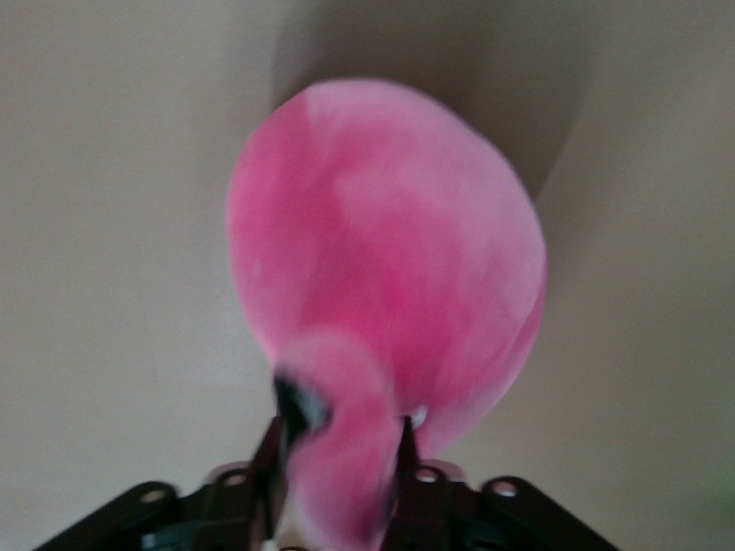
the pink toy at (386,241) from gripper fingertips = 3 inches
